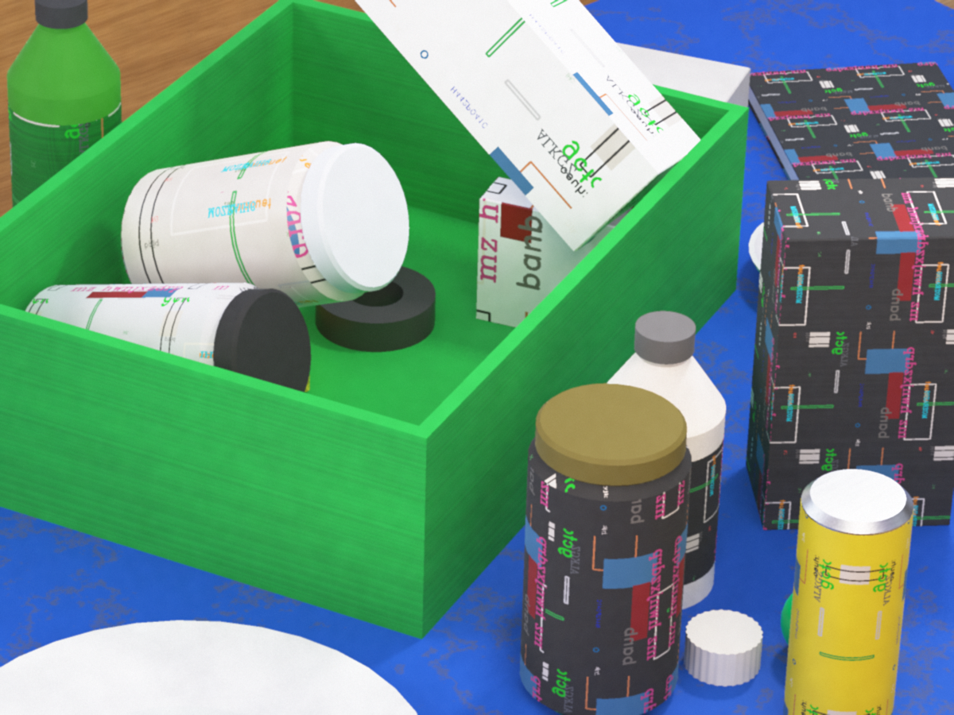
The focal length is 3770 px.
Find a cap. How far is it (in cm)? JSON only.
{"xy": [723, 647], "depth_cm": 186.4}
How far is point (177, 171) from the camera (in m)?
2.055
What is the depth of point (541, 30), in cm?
206.9
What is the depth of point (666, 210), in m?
2.062
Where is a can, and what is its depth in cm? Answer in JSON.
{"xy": [848, 595], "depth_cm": 177.3}
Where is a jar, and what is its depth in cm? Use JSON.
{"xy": [605, 550], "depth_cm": 178.1}
